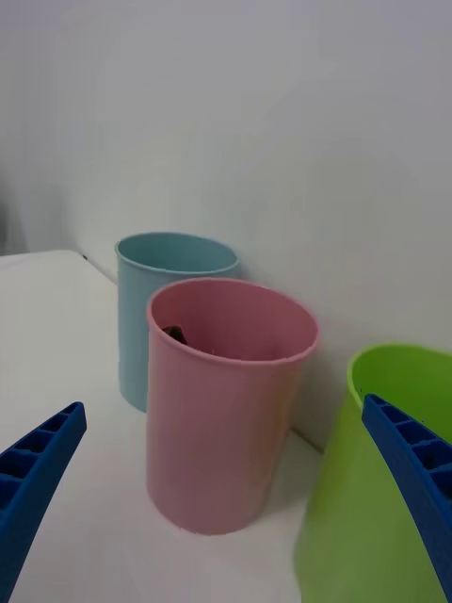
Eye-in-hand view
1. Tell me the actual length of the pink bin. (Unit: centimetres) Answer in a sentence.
I'd put the pink bin at 26.6 cm.
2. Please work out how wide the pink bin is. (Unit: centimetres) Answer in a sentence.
My estimate is 13.8 cm.
